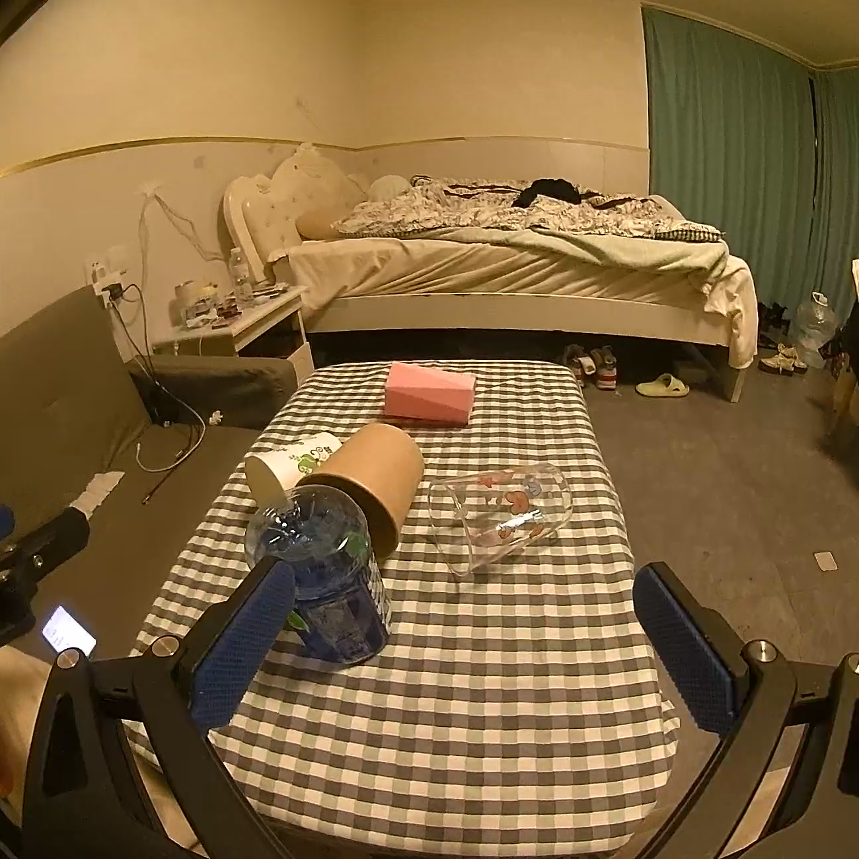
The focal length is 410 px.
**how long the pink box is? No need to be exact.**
10 centimetres

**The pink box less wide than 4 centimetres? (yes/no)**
no

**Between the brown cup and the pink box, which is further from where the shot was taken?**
the pink box

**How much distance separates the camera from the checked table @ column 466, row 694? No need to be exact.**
22 centimetres

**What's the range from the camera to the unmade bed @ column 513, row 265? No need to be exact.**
135 centimetres

